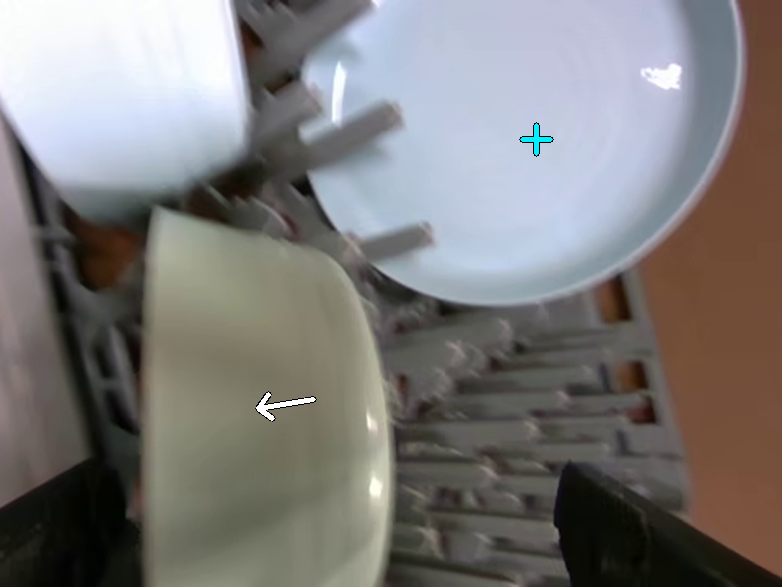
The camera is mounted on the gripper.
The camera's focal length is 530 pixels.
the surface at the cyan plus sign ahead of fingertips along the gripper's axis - 18.3 centimetres.
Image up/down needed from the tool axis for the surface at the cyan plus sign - Up.
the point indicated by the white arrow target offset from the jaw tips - Left 1.5 centimetres, up 0.9 centimetres and forward 1.1 centimetres.
